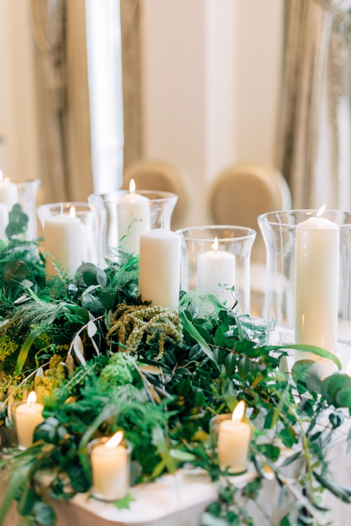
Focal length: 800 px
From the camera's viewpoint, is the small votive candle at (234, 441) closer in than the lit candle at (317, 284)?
yes
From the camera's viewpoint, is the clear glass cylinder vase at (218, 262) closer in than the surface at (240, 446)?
no
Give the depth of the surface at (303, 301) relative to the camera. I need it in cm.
128.8 cm
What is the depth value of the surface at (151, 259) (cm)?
131.7 cm
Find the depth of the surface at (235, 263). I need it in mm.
1475 mm
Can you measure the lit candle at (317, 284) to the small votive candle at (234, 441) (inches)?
12.7 in
